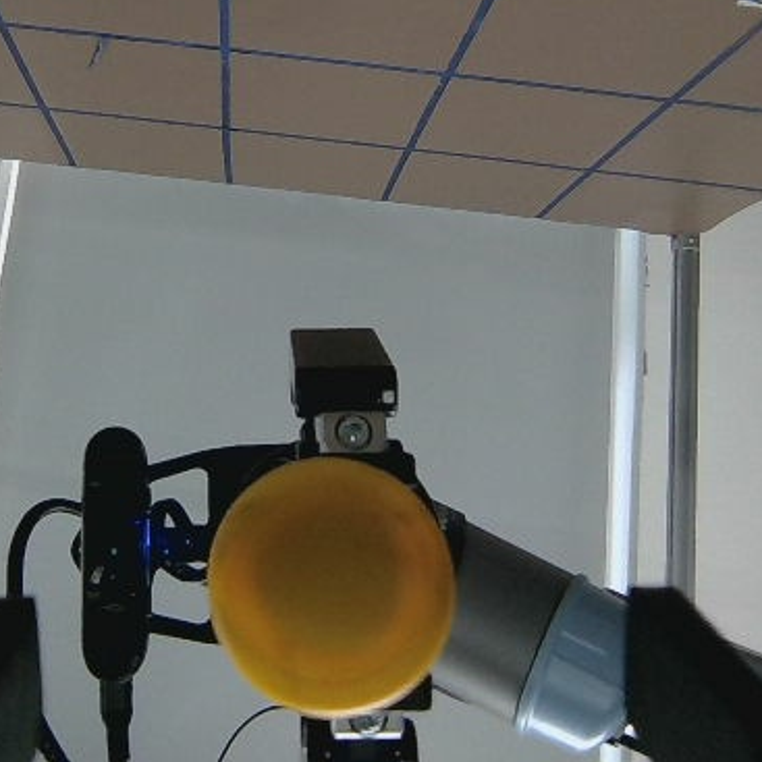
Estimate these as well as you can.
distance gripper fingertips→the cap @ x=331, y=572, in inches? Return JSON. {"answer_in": 0.5}
